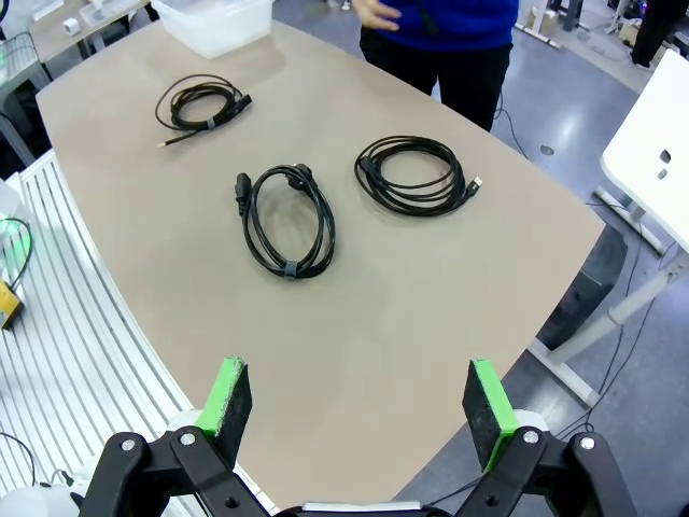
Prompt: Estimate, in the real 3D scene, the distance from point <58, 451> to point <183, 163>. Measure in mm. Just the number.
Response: 535

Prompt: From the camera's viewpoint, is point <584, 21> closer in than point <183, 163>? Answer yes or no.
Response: no

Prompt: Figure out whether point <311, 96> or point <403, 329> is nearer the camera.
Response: point <403, 329>

